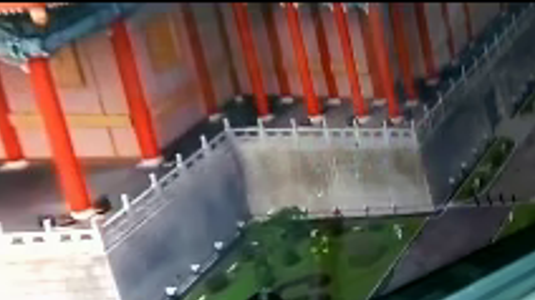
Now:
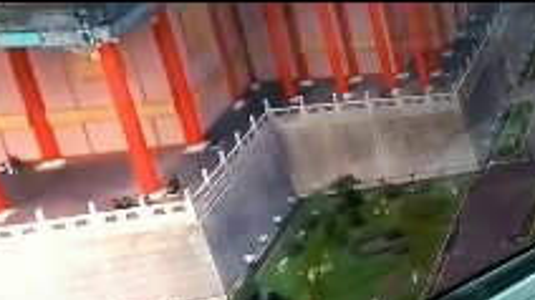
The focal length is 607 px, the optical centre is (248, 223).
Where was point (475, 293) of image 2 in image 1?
[471, 272]
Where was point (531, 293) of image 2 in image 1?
[524, 274]
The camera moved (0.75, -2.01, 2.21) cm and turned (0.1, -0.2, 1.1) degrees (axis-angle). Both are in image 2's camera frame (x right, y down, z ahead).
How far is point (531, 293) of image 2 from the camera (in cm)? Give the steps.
Same point in image 1: (524, 274)
Lens distortion: small
Corrected for the turn = (524, 274) rotated by (-0.1, 0.2, -1.1) degrees = (528, 270)
Parallax in y = 270 − 293 = -23 px
Pixels from centre = 270 − 223 = 47 px
Depth = (focal length × move down − pixels from centre × move ahead) ÷ parallax = (607 × (-2.01) − 47 × 2.21) ÷ (-23) = (-1220.07 − 103.87) ÷ (-23) = -1323.94 ÷ (-23) = 57.6 cm
